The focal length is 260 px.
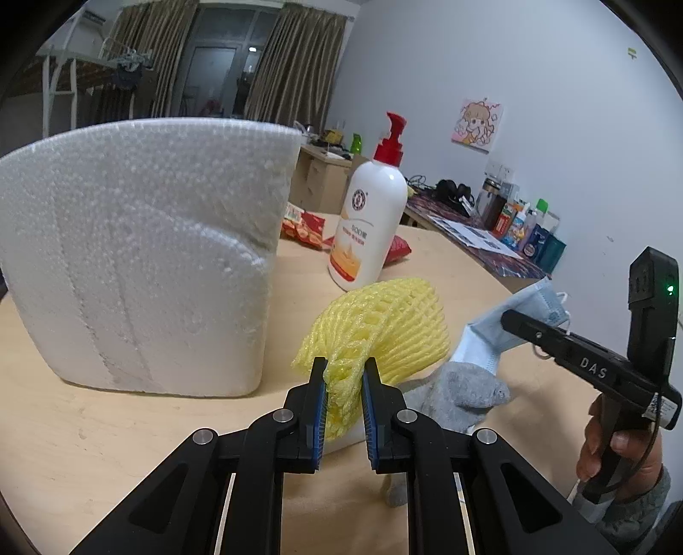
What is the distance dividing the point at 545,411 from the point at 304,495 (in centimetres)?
26.9

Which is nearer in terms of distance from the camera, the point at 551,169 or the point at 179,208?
the point at 179,208

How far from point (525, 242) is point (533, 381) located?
0.829 m

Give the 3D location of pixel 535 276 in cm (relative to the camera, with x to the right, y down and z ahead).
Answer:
(60.8, -6.7, 66.6)

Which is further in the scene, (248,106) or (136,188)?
(248,106)

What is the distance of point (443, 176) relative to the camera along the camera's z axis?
4.298 ft

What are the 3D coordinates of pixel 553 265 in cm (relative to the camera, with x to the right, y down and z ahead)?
(82.9, -12.4, 78.8)

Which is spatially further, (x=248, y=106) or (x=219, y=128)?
(x=248, y=106)

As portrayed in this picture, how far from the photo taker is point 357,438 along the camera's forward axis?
0.490 feet

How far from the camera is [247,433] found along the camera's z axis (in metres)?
0.066

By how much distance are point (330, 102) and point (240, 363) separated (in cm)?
358.9

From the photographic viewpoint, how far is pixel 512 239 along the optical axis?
34.26 inches

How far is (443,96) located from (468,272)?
1453 millimetres

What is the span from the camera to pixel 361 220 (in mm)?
248

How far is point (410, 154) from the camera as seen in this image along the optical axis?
60.66 inches

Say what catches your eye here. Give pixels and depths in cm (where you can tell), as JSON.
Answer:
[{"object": "big white foam block", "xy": [136, 255], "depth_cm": 7.8}, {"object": "tabletop", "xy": [127, 427]}, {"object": "mask", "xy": [488, 334], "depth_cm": 20.1}]

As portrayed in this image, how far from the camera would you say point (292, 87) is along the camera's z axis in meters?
2.442

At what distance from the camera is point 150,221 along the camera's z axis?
7.3 cm
